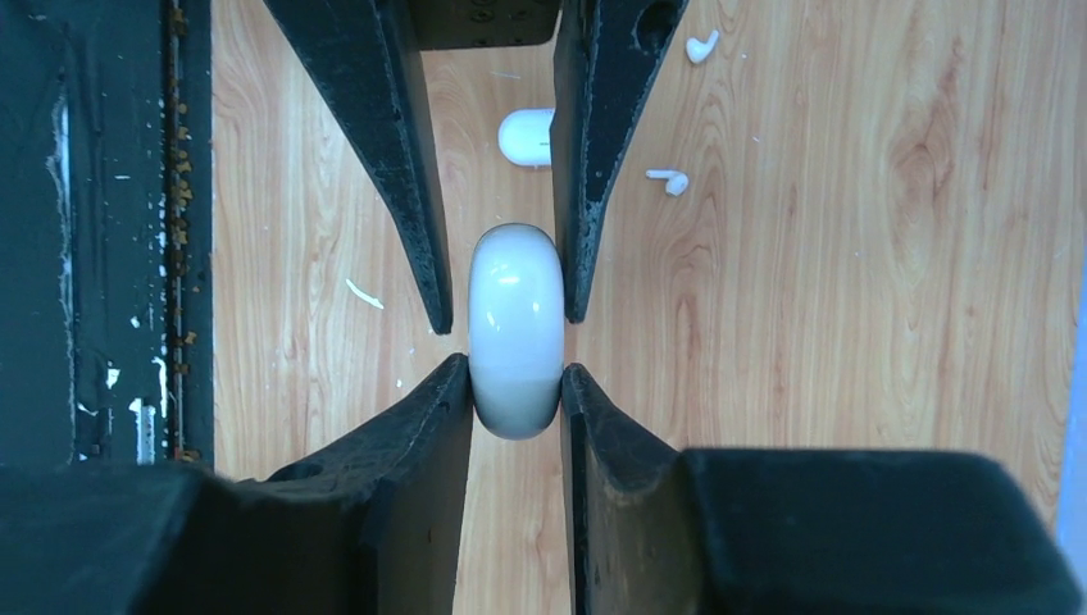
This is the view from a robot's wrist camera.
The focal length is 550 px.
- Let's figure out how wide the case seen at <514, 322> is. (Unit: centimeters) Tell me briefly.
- 2.2 cm, roughly.
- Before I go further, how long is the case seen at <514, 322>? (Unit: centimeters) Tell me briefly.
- Maybe 5.1 cm.
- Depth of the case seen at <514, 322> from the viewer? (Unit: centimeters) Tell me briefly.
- The camera is 12.3 cm from the case seen at <514, 322>.
